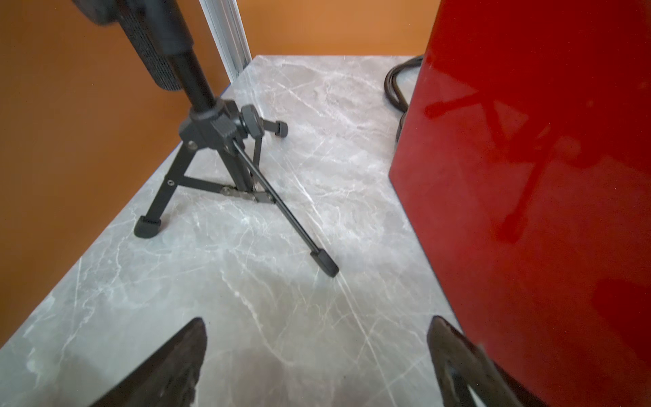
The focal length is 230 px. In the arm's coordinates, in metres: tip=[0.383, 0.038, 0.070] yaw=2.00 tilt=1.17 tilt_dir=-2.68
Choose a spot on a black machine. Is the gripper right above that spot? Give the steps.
Black machine: pixel (215, 128)
Where the gripper would land: (325, 352)
Error right in the image ≈ -0.058 m
Error up in the image ≈ 0.096 m
Image right, in the arm's axes = (cos(yaw), sin(yaw)) = (cos(2.00), sin(2.00)) = (-0.416, 0.909)
Image up, in the arm's axes = (-sin(yaw), cos(yaw)) = (-0.909, -0.416)
Move = error right · image right + error up · image up = -0.058 · (-0.416, 0.909) + 0.096 · (-0.909, -0.416) = (-0.063, -0.093) m
Goal = tip + move = (0.383, 0.038) + (-0.063, -0.093) = (0.320, -0.055) m
Distance to move = √((-0.063)² + (-0.093)²) = 0.112 m
Lined up (within 0.02 m)? 0.112 ≥ 0.02, so no
